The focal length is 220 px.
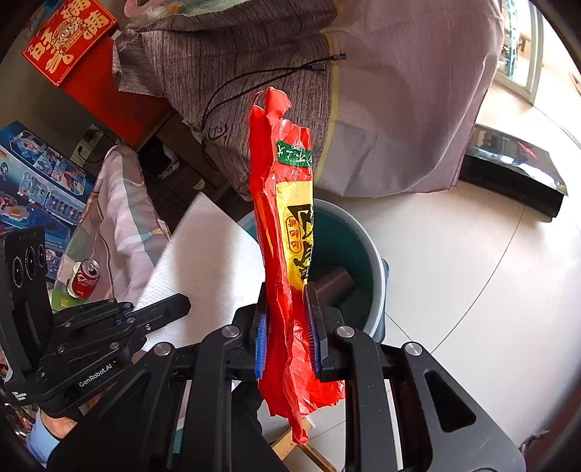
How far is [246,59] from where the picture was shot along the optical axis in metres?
0.396

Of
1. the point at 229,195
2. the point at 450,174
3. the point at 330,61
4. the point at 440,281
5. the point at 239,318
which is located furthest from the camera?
the point at 229,195

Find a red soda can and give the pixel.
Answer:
[85,278]

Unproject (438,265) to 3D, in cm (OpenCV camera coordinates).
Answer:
(44.6, 9.2, 54.8)

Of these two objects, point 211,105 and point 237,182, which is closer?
point 237,182

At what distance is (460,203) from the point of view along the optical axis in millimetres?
573

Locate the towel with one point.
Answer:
(207, 260)

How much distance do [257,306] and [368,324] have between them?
14.7 cm

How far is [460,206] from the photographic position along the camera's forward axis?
1.872 feet

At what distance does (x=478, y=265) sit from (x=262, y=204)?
711mm

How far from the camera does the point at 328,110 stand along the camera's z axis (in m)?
0.297

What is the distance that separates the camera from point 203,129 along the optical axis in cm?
40.6

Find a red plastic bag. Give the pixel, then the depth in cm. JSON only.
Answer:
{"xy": [280, 226], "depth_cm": 9.1}

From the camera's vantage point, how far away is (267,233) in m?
0.090

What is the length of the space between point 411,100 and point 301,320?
39.9 cm

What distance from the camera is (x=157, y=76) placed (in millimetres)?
332

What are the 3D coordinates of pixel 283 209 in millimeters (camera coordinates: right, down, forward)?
(-2, -10, 94)

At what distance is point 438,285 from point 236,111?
66.6 centimetres

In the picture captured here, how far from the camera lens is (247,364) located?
64mm

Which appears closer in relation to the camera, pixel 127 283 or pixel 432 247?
pixel 127 283

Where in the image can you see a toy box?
[33, 181]
